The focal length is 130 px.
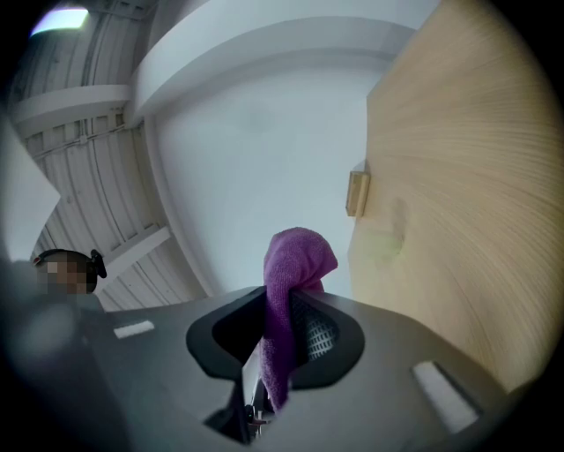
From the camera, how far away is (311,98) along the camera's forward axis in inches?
21.28

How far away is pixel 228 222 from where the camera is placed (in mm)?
1079

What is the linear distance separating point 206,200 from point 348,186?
1070 mm

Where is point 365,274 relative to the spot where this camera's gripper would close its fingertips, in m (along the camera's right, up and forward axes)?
(0.374, -0.178, 0.396)

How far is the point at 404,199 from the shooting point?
28.8 cm

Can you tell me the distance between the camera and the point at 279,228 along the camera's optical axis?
0.965 m

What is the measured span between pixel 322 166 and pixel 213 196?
33.04 inches

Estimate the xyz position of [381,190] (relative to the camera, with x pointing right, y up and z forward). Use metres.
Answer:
(0.389, 0.119, 0.441)

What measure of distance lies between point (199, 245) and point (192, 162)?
0.898m

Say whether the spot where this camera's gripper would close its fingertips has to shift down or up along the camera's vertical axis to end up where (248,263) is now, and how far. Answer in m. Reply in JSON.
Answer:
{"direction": "down", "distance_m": 0.362}

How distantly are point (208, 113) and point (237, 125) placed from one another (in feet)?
0.878

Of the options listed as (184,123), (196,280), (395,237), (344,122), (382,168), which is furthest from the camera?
(196,280)

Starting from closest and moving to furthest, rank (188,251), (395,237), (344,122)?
(395,237)
(344,122)
(188,251)

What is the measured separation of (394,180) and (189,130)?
50.78 inches

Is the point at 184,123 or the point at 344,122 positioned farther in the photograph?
the point at 184,123

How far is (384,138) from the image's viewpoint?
0.379 meters

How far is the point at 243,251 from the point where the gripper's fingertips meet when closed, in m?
1.154

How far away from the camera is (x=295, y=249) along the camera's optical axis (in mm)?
102

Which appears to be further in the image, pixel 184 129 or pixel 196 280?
pixel 196 280

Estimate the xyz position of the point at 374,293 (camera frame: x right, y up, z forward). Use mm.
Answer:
(329, -257, 383)

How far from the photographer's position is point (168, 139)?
864 millimetres

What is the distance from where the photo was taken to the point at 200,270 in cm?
157.0

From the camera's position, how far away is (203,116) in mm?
718

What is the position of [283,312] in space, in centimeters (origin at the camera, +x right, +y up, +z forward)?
(0.2, -6.7, 8.7)

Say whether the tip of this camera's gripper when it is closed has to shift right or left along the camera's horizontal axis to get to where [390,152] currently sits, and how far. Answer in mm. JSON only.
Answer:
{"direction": "right", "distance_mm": 384}

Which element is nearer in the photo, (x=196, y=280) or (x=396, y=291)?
(x=396, y=291)

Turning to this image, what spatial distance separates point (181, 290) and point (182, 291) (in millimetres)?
42
